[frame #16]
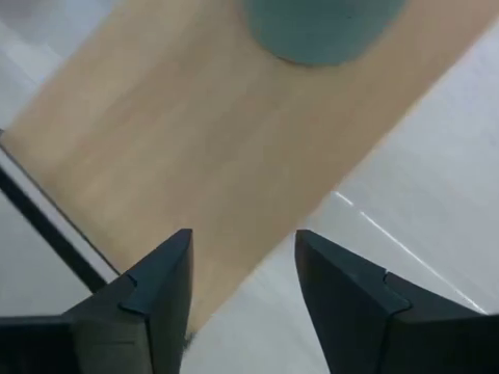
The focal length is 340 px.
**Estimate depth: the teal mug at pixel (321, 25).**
Looking through the camera, the teal mug at pixel (321, 25) is about 0.168 metres away.

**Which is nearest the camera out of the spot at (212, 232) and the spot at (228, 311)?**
When the spot at (212, 232) and the spot at (228, 311) are compared by distance to the camera, the closer is the spot at (212, 232).

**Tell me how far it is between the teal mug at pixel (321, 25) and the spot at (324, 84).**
The teal mug at pixel (321, 25) and the spot at (324, 84) are 0.054 metres apart.

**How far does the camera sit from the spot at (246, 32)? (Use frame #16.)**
The camera sees the spot at (246, 32) at a depth of 0.221 metres.

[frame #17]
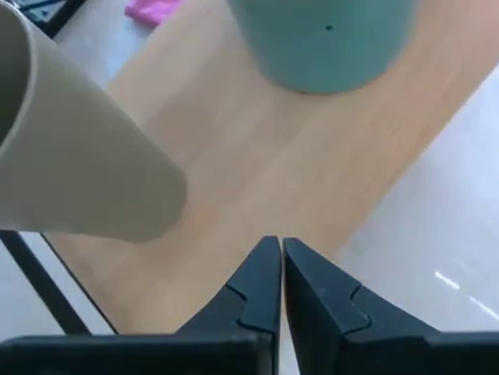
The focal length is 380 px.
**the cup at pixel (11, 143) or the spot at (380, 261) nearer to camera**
Checking the cup at pixel (11, 143) against the spot at (380, 261), the one with less depth is the cup at pixel (11, 143).

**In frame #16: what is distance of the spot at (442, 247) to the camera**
The estimated depth of the spot at (442, 247) from the camera is 0.356 metres.

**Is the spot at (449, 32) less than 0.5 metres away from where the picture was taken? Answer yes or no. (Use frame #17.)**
yes

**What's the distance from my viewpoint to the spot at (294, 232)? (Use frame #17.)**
Relative to the camera, the spot at (294, 232) sits at a depth of 0.210 metres.

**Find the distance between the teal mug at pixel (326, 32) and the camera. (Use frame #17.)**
The depth of the teal mug at pixel (326, 32) is 0.166 metres.

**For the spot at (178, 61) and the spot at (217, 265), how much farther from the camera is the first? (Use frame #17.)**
Behind the spot at (217, 265), at a greater camera distance, sits the spot at (178, 61), by 0.042 metres.

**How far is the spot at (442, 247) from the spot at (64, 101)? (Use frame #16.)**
The spot at (64, 101) lies at a distance from the spot at (442, 247) of about 0.369 metres.

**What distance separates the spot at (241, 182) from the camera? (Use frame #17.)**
The distance between the lens and the spot at (241, 182) is 0.223 metres.

